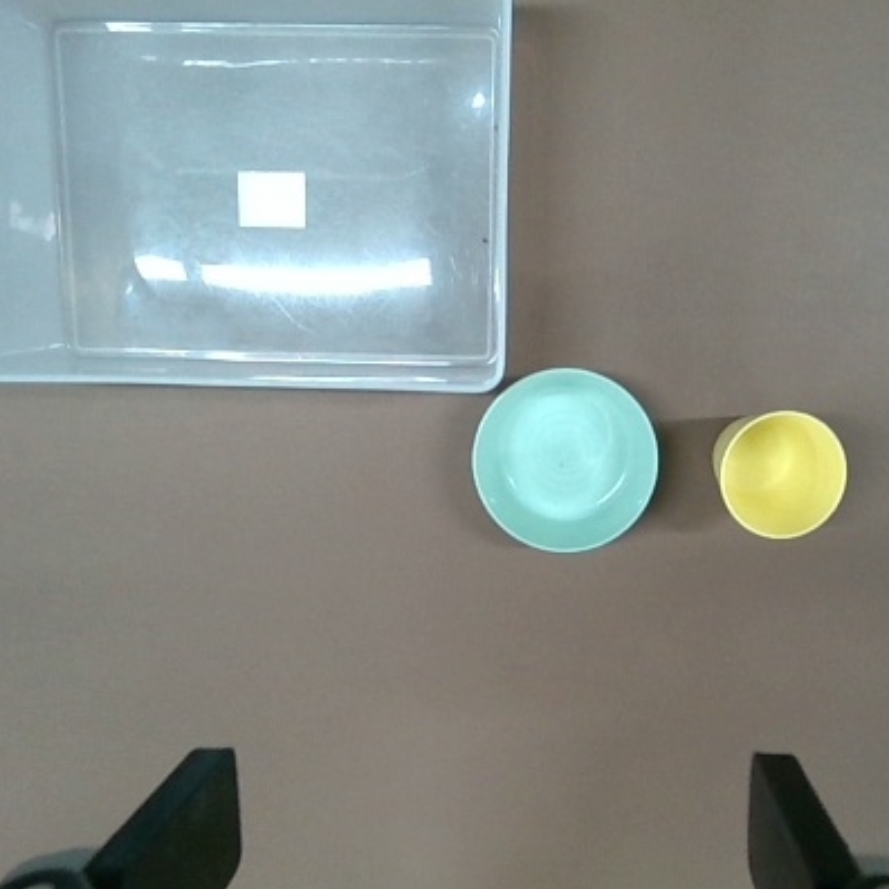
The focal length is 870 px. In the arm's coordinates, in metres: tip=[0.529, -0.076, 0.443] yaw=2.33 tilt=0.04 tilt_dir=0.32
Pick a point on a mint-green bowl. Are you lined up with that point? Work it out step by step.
Mint-green bowl: at (564, 454)
Spot straight below the gripper: (545, 484)
Error right in the image: about 0.014 m
Error up in the image: about 0.022 m
Image right, in the arm's axes = (cos(yaw), sin(yaw)) = (cos(2.33), sin(2.33)) = (-0.688, 0.725)
Image up, in the arm's axes = (-sin(yaw), cos(yaw)) = (-0.725, -0.688)
Move = error right * image right + error up * image up = 0.014 * (-0.688, 0.725) + 0.022 * (-0.725, -0.688) = (-0.026, -0.005) m
Target = tip + move = (0.529, -0.076) + (-0.026, -0.005) = (0.503, -0.081) m
Distance to move = sqrt((-0.026)^2 + (-0.005)^2) = 0.026 m
Lined up (within 0.02 m)? 0.026 >= 0.02, so no
